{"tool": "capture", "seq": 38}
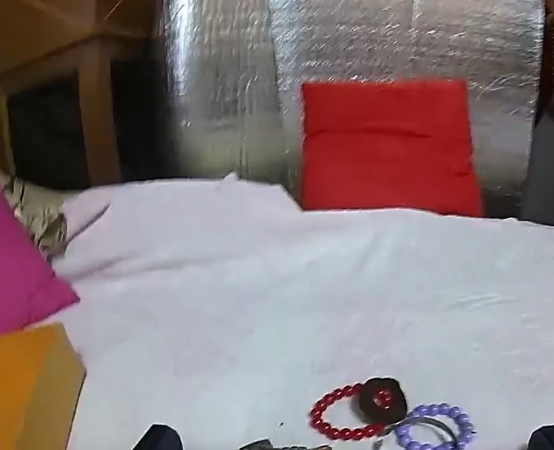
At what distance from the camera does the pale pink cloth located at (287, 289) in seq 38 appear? Around 19.8 inches
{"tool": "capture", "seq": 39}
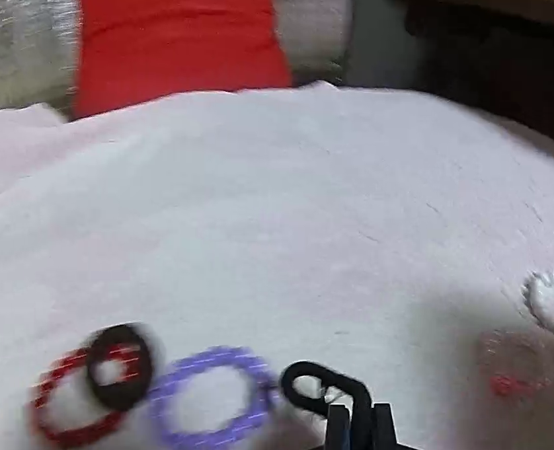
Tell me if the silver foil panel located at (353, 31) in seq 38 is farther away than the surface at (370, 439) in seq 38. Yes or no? Yes
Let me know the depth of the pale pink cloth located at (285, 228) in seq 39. Around 11.1 inches
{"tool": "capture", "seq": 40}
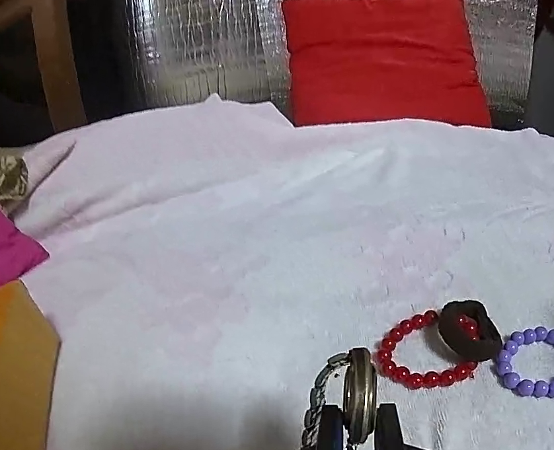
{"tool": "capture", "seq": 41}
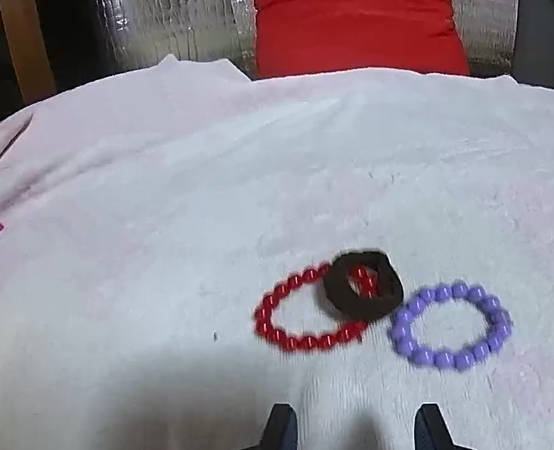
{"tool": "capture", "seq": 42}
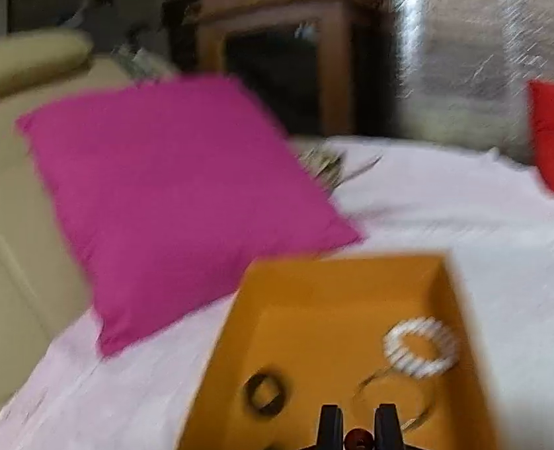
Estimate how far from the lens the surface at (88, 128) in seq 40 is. Around 24.9 inches
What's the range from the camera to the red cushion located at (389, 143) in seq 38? Around 34.7 inches
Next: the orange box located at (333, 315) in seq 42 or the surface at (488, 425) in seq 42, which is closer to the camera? The surface at (488, 425) in seq 42
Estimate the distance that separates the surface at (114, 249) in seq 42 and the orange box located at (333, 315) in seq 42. Around 10.0 inches
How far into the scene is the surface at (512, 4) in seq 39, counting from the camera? Around 19.9 inches
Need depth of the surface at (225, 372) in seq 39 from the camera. Around 7.2 inches
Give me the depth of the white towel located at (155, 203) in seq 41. Around 13.9 inches
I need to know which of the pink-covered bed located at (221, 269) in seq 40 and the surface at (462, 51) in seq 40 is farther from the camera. The surface at (462, 51) in seq 40
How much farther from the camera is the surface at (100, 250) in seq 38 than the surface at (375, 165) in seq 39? 11.2 inches
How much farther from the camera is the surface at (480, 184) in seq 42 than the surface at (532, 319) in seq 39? 18.0 inches
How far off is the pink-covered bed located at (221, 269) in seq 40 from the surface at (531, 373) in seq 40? Around 9.8 inches
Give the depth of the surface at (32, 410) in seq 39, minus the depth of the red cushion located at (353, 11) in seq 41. -21.2 inches
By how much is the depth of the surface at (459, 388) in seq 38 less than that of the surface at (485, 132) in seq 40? 11.4 inches
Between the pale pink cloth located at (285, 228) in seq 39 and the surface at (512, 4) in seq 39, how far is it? Around 22.0 inches
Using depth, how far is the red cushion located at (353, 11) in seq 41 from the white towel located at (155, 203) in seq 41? Around 23.0 inches
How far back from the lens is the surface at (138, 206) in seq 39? Around 12.7 inches
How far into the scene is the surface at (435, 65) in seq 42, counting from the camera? Around 40.3 inches
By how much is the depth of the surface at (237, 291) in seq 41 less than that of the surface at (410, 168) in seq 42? 18.6 inches
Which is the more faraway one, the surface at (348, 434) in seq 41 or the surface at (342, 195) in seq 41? The surface at (342, 195) in seq 41
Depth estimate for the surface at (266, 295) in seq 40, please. Around 11.8 inches
